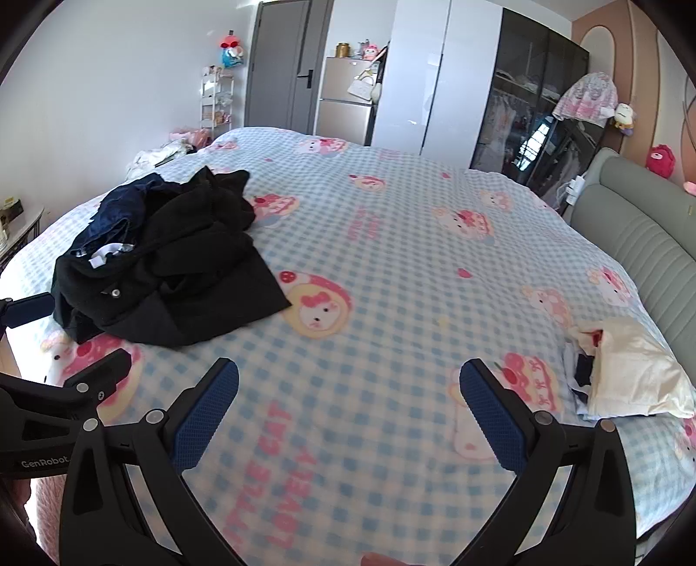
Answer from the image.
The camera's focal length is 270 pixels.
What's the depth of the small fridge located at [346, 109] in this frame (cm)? approx. 183.9cm
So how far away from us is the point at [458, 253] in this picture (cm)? approx. 59.5cm
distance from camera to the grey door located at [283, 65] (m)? approx. 2.049m
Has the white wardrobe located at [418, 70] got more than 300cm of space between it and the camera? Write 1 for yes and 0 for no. 0
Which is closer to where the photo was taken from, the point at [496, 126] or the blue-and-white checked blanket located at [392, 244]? the blue-and-white checked blanket located at [392, 244]
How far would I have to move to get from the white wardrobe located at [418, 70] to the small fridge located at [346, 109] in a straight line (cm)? approx. 67.7cm
